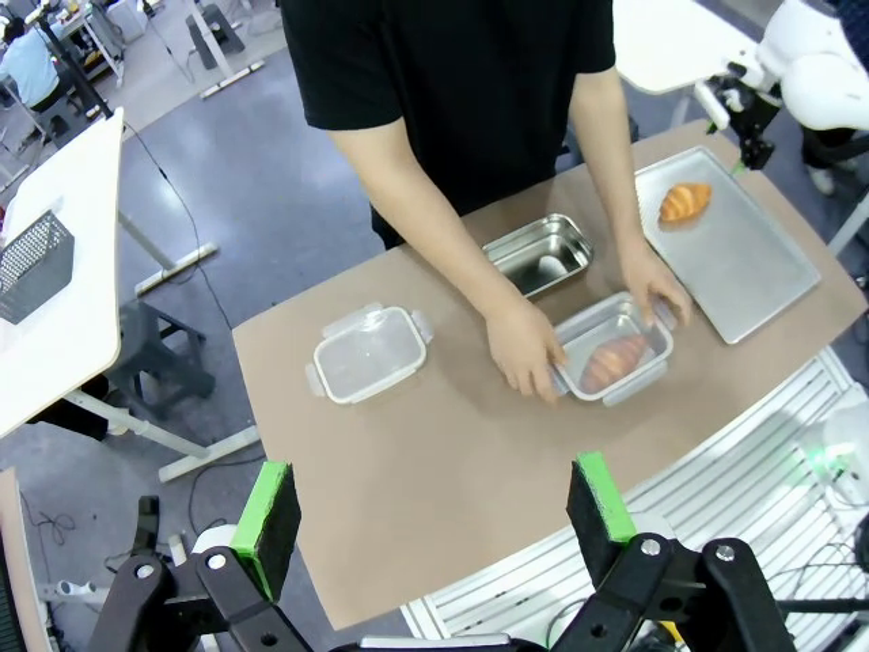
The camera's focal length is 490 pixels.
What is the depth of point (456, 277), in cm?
71.2
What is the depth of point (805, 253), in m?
0.817
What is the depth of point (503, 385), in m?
0.802
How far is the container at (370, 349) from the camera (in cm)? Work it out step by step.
Physical size ≈ 23.1 cm
Edge pixels: (308, 381), (425, 323)
Apparent size = √((425 - 308)² + (381 - 323)²) = 131 px
Distance from the camera = focal length × physical size / apparent size = 490 × 23.1 / 131 = 86.4 cm
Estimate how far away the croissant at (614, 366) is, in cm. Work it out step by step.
Physical size ≈ 6.1 cm
Edge pixels: (602, 345), (622, 378)
Apparent size = √((622 - 602)² + (378 - 345)²) = 39 px
Distance from the camera = focal length × physical size / apparent size = 490 × 6.1 / 39 = 76.6 cm
